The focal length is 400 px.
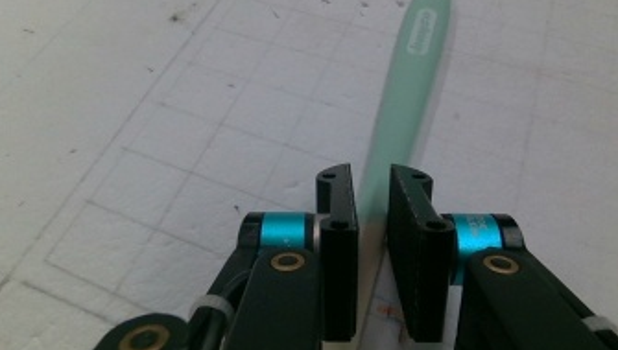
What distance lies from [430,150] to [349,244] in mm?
62

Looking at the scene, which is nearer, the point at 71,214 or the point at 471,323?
the point at 471,323

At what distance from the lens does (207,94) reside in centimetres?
14.1

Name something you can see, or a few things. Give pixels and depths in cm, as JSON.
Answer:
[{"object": "green handle", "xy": [412, 61], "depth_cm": 14.0}]

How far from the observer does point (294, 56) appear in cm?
14.8

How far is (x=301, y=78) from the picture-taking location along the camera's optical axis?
0.467ft

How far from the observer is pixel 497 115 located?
13.0cm

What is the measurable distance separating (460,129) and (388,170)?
4.0cm

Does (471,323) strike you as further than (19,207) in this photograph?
No

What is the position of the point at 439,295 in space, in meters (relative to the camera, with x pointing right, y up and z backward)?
(0.025, -0.023, -0.075)

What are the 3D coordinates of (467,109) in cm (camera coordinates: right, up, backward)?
(5.3, 2.2, -13.2)

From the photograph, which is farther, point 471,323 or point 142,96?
point 142,96

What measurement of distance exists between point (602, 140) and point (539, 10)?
6.2 centimetres

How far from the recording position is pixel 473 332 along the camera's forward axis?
6.6cm

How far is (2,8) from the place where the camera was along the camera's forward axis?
0.171 meters

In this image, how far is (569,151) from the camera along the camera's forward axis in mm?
121

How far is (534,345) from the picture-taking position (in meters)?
0.050

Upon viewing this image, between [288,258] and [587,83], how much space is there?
128mm
